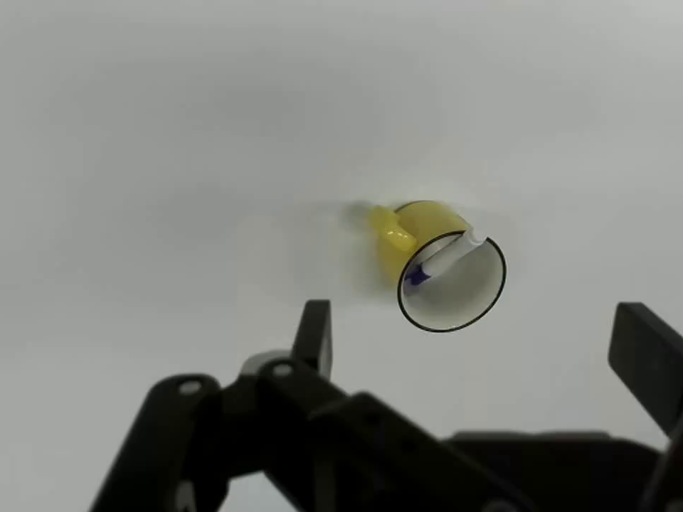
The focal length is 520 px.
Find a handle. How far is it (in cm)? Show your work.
Position in the image: (384, 217)
Endpoints: (372, 208), (412, 249)
Size in pixels = √((412 - 372)² + (249 - 208)²) = 57 px
Actual size ≈ 4.9 cm
Distance = focal length × actual size / size in pixels = 520 × 4.9 / 57 = 44.7 cm
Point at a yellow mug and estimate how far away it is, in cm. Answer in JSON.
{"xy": [445, 303], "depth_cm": 47.2}
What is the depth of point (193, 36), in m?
0.375
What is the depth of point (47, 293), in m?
0.436
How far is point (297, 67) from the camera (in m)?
0.403
